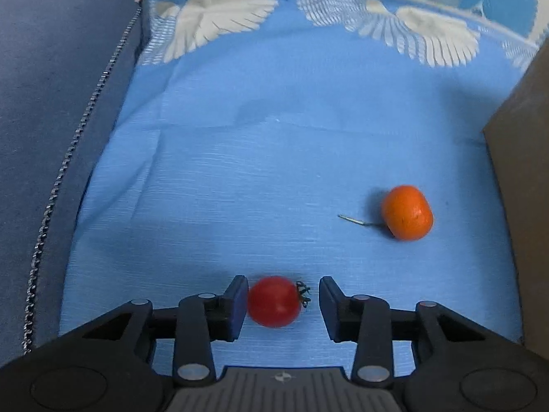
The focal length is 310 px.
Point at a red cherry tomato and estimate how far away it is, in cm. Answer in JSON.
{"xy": [276, 300], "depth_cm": 16.6}
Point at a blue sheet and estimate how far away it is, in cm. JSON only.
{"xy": [240, 146], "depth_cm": 23.3}
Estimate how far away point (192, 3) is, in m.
0.331
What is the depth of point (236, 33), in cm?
30.3
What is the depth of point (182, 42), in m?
0.306
